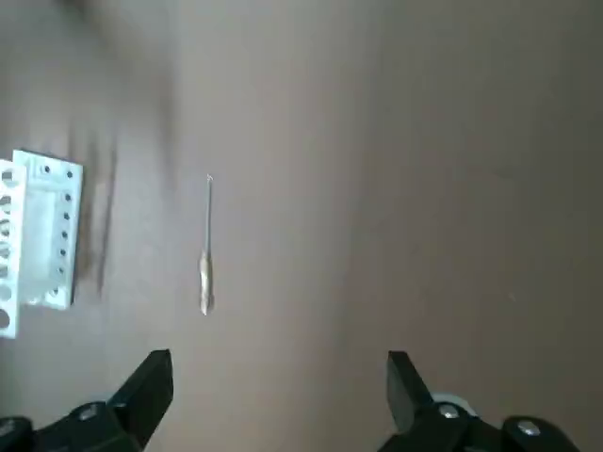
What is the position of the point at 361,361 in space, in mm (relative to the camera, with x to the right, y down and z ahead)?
(83, 189, 514)

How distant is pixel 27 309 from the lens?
56.0cm

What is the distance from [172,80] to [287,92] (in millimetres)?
153

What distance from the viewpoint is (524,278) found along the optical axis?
1.538 feet

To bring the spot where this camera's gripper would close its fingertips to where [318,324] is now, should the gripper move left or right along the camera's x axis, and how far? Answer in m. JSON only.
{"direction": "right", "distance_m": 0.031}

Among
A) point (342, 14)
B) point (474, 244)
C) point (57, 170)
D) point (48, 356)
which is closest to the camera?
point (342, 14)

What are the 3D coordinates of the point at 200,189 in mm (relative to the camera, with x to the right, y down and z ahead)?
(-139, -52, 496)

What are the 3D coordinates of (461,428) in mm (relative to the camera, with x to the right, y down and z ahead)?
(39, 49, 89)

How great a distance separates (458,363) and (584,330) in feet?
0.54

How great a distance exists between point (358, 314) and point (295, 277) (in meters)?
0.10

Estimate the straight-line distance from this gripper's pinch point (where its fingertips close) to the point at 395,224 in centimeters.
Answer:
35.0

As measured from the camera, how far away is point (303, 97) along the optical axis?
45.9 cm

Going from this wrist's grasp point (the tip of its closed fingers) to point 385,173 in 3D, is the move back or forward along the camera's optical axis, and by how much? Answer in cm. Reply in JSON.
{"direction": "forward", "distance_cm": 30.9}

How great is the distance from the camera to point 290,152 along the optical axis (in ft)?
1.55

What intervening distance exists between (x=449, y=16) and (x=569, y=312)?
401mm

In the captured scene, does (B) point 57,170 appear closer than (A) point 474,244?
No

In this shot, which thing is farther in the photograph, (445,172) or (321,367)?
(321,367)

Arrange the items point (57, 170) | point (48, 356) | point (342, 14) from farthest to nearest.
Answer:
point (48, 356)
point (57, 170)
point (342, 14)

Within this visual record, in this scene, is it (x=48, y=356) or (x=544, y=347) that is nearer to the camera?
(x=544, y=347)

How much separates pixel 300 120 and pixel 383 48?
132 millimetres

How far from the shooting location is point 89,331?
555 mm

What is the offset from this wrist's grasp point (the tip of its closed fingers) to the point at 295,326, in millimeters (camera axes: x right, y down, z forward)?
(-2, 85, 360)

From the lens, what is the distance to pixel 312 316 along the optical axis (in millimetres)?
511

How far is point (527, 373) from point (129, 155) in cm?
61.8

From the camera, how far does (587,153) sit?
43.5 centimetres

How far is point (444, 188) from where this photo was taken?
46.0 centimetres

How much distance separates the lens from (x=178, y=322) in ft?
1.76
